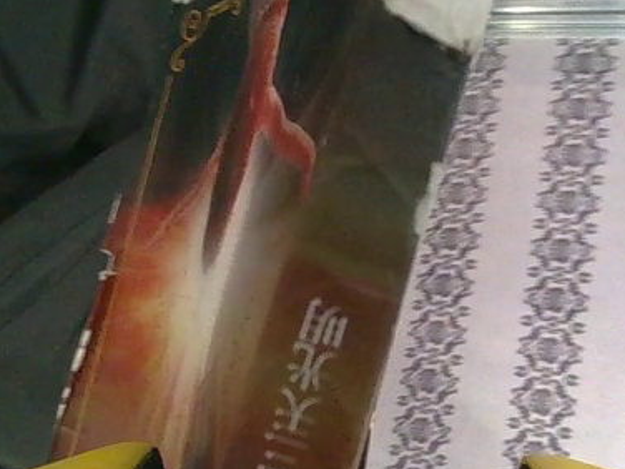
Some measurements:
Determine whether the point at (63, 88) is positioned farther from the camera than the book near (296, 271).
Yes
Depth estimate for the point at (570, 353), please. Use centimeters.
74.2 cm
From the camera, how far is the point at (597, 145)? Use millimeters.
780 mm
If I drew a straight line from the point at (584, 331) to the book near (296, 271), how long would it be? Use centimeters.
74.4 cm
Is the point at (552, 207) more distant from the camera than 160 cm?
No
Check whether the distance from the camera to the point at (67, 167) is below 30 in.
Yes
